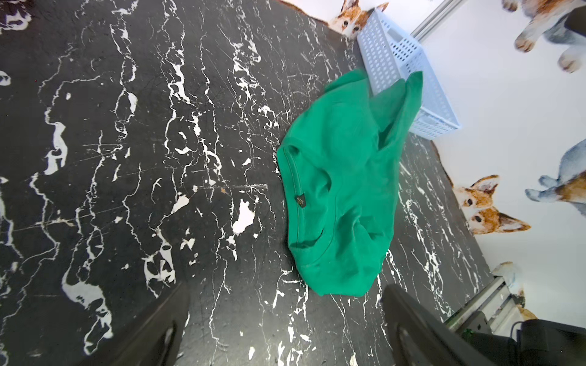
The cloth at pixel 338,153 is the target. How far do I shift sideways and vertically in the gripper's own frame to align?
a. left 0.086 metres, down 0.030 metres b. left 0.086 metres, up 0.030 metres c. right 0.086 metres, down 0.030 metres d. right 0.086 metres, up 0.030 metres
c. right 0.086 metres, down 0.030 metres
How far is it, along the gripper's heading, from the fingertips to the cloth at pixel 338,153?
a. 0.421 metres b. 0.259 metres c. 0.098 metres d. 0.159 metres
b. 0.259 metres
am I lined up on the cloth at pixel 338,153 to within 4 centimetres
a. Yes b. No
b. No
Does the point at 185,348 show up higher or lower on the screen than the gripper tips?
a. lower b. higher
a. lower
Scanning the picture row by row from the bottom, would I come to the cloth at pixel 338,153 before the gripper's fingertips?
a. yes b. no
b. no
